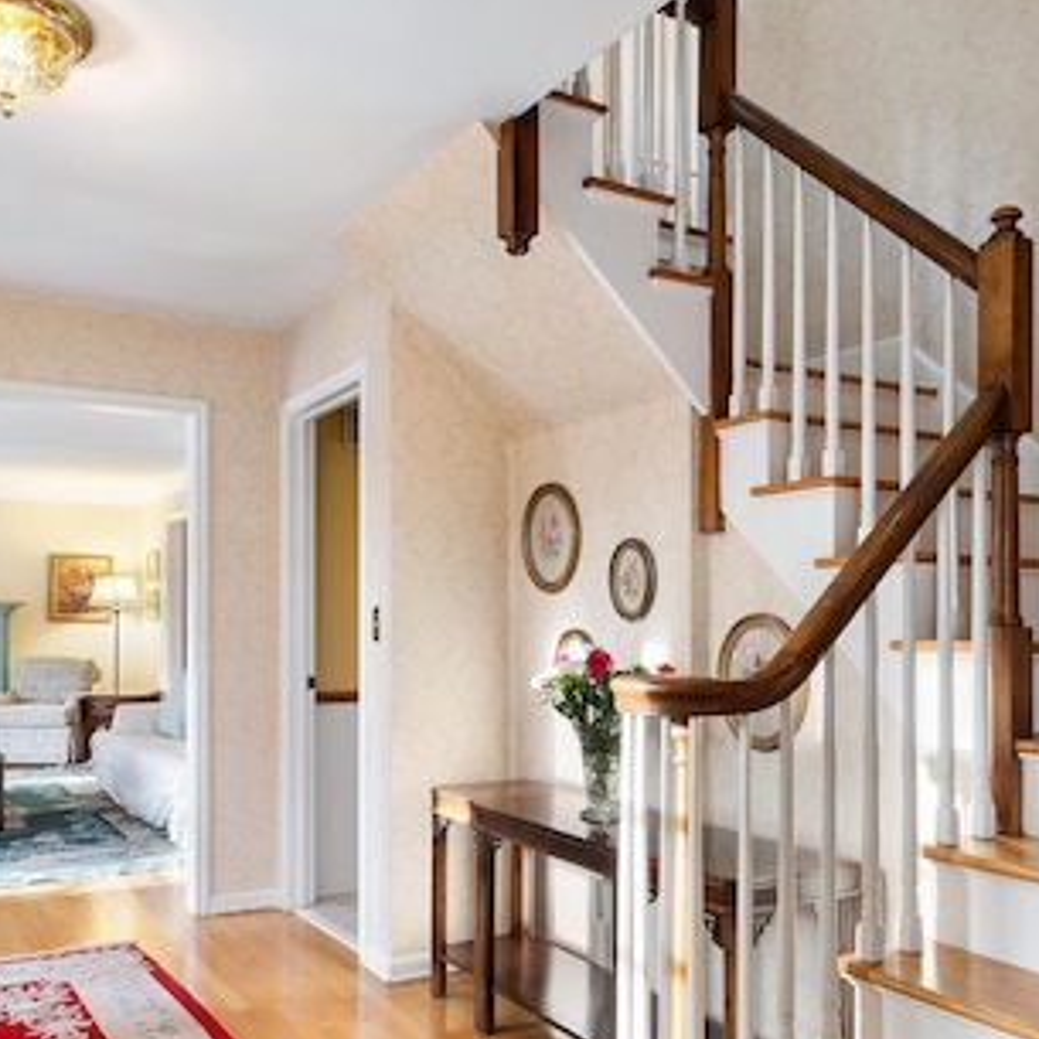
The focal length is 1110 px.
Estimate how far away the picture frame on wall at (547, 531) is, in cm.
385.4
